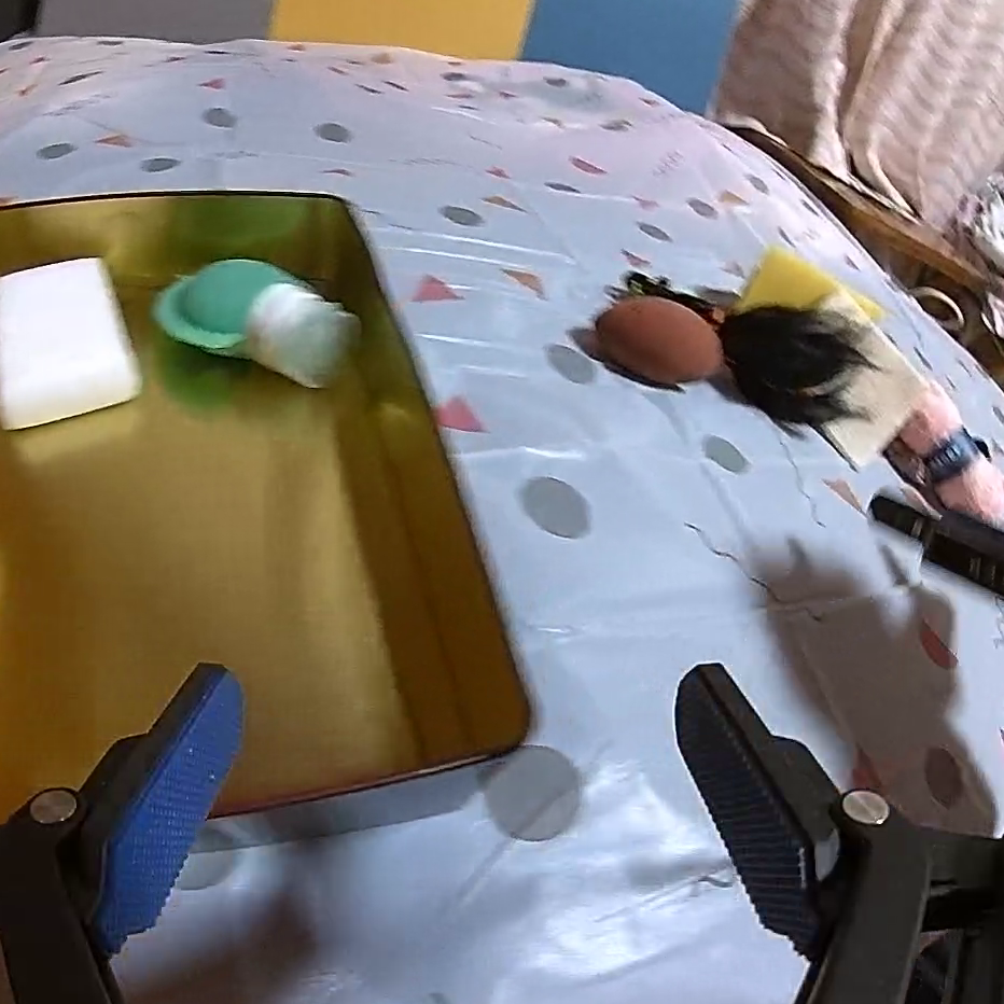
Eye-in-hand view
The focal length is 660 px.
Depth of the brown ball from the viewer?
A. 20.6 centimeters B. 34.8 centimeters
B. 34.8 centimeters
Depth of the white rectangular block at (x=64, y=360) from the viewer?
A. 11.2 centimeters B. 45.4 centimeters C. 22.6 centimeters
C. 22.6 centimeters
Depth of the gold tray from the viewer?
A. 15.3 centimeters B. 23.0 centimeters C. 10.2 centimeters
B. 23.0 centimeters
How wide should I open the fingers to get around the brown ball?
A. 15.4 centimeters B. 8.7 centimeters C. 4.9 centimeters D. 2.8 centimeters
C. 4.9 centimeters
